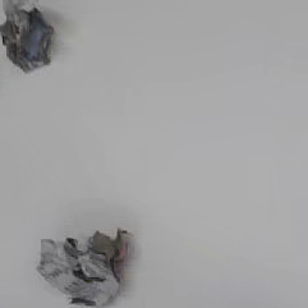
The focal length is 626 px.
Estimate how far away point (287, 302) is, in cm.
34.9
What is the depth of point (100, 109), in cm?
37.5
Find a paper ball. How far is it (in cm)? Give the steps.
Pixel: (83, 269)
Edge pixels: (37, 268), (124, 268)
Size in the image = 124 - 37 = 87 px
Actual size ≈ 4.8 cm
Depth = focal length * actual size / size in the image = 626 * 4.8 / 87 = 34.5 cm
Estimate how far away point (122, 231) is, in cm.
35.9
